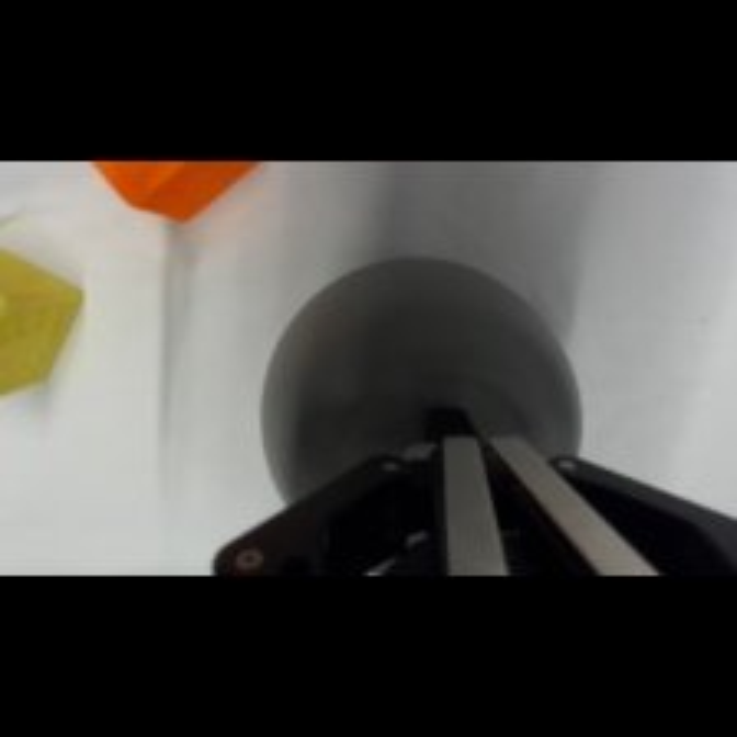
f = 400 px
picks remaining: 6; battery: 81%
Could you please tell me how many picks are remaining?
There are 6 picks remaining.
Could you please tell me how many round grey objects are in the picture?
There is one round grey object in the picture.
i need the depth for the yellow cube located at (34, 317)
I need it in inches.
Its depth is about 7.0 inches.
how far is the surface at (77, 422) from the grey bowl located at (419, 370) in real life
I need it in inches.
Best guess: 7.4 inches.
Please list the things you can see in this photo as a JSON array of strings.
["round grey bowl-like object", "orange angular object", "yellow angular object", "black and silver gripper", "white surface"]
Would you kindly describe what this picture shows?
A black and silver gripper is over a round grey bowl-like object on a white surface, with an orange and a yellow angular object partly in view.
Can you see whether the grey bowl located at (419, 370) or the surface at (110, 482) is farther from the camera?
The surface at (110, 482) is the farther one.
